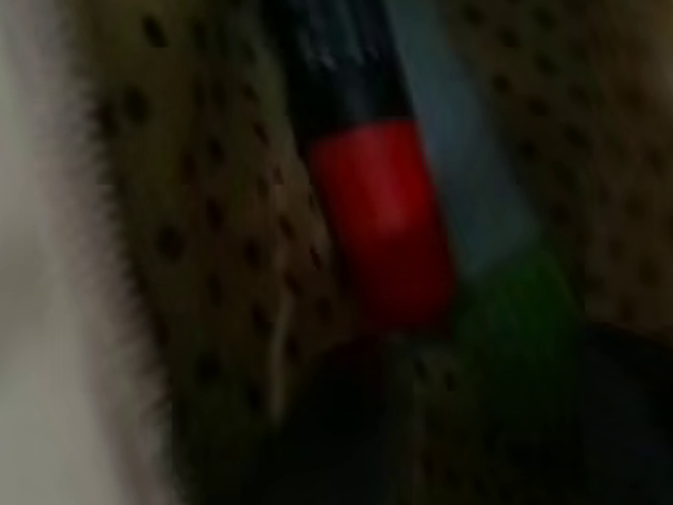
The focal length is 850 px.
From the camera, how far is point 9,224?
0.403 feet

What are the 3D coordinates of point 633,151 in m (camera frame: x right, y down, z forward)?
(0.032, -0.011, 0.090)

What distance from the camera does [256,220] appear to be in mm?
113

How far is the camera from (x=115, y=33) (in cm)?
9.7

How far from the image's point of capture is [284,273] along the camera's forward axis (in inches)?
4.54

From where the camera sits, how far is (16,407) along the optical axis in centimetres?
11.2

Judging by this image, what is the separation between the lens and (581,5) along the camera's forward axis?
10.3 centimetres

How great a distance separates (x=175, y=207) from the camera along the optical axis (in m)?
0.10

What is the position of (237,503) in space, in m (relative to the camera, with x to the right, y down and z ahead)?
(-0.008, 0.020, 0.067)

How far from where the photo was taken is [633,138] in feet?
0.29

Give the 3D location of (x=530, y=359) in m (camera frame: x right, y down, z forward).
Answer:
(0.027, 0.015, 0.114)

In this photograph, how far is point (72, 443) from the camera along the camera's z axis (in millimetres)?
115
